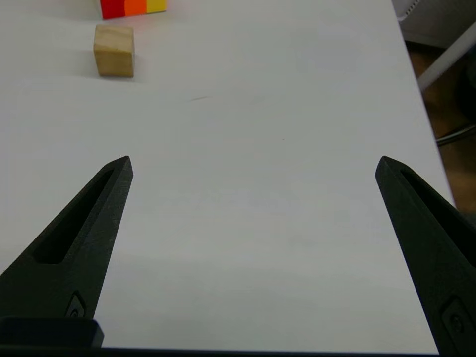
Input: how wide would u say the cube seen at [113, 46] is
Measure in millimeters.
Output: around 29 mm
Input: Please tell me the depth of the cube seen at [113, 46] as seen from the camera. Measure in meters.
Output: around 0.234 m
